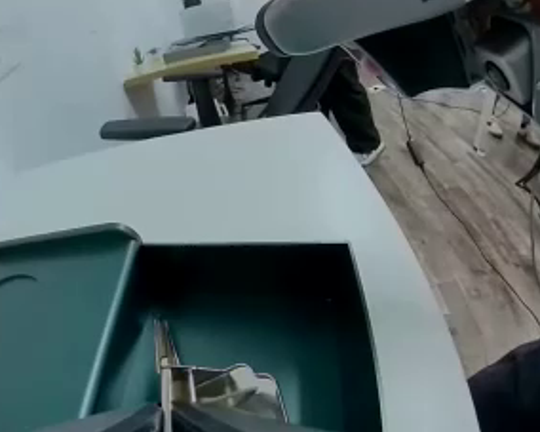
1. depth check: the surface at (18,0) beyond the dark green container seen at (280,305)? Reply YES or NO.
YES.
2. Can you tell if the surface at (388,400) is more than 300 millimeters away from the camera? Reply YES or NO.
NO.
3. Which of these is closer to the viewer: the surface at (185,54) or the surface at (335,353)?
The surface at (335,353).
